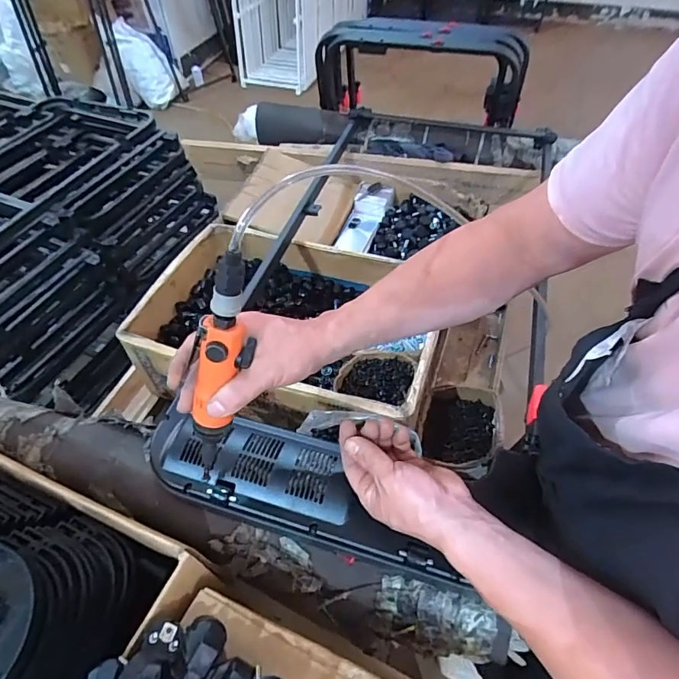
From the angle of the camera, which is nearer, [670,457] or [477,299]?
[670,457]

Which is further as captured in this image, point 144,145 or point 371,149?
point 144,145

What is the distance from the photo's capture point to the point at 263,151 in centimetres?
117.6

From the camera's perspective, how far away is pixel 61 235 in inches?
54.21

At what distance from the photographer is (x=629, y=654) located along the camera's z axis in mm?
334

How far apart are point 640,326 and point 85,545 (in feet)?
1.873

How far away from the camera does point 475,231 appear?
47.1cm

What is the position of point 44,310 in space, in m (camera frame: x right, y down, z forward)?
(-0.839, -0.084, 1.294)

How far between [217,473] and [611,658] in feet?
1.365

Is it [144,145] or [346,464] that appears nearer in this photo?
[346,464]

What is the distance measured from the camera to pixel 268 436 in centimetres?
58.1

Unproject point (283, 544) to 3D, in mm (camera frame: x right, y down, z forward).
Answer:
(-67, 246, 546)

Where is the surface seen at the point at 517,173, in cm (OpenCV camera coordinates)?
(42.1, -39.2, 107.5)

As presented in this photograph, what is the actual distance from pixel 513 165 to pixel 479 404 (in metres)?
0.619

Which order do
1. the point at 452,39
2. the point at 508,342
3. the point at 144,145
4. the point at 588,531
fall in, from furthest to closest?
1. the point at 144,145
2. the point at 452,39
3. the point at 508,342
4. the point at 588,531

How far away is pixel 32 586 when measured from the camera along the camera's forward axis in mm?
391

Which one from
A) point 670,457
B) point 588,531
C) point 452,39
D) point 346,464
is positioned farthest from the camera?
point 452,39

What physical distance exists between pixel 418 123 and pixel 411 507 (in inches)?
38.82

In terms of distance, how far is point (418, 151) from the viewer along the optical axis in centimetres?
111.0

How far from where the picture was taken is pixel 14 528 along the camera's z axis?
1.530 ft

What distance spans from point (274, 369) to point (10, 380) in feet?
3.920

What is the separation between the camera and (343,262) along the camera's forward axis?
3.016ft

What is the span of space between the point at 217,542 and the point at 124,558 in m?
0.103
